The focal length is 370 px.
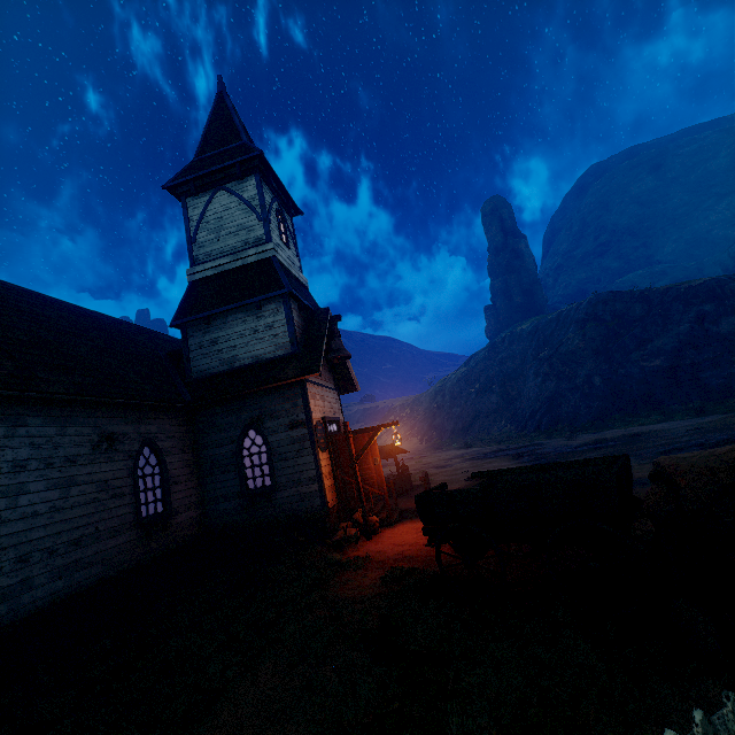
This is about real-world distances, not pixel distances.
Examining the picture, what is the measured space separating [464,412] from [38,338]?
44.7 m

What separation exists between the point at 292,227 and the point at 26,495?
43.3 ft

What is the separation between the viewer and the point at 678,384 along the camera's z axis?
87.5ft

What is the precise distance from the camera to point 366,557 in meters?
8.69

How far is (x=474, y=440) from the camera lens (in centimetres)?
4097

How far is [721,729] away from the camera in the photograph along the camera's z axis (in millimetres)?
1909

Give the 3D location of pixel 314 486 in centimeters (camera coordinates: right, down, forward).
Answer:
(-160, 356, 1100)

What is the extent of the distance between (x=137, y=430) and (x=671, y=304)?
3868cm

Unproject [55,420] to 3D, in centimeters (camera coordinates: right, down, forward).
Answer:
(-663, 113, 781)

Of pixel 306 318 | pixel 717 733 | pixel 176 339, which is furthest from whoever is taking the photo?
pixel 176 339

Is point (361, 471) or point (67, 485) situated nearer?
point (67, 485)

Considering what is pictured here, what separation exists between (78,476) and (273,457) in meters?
4.80

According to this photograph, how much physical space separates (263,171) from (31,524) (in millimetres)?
12729

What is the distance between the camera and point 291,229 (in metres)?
16.2

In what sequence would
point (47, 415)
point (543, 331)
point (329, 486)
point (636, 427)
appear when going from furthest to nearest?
point (543, 331) → point (636, 427) → point (329, 486) → point (47, 415)

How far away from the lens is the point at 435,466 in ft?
82.6

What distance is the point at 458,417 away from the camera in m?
48.5

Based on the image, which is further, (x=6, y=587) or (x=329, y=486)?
(x=329, y=486)

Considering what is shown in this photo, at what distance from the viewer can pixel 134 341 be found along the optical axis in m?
14.5

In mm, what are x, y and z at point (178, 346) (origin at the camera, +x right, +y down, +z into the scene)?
(-9478, -1066, 18438)

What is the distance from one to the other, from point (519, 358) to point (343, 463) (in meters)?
41.0

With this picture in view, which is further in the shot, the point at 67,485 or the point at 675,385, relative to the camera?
the point at 675,385

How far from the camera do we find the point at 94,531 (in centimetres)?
804
